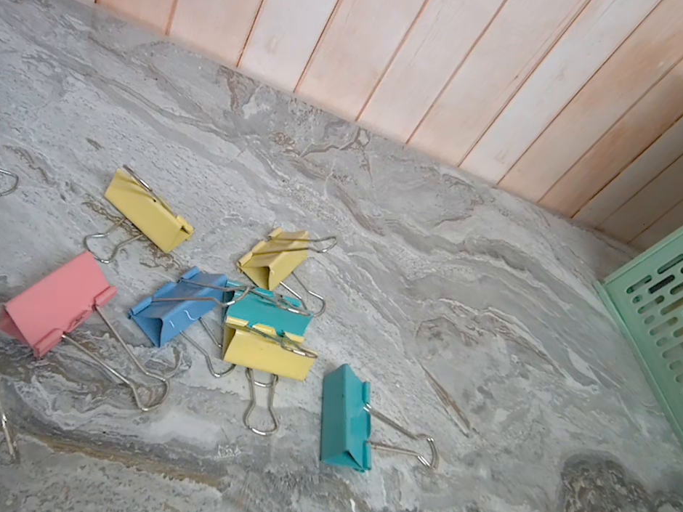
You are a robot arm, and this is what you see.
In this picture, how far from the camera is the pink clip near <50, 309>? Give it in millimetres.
223 mm or so.

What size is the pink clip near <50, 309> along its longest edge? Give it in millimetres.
Maybe 50 mm.

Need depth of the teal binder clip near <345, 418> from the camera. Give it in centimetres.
The teal binder clip near <345, 418> sits about 25.8 cm away.

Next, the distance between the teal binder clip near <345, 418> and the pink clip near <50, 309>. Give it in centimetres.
About 15.4 cm, straight-line.

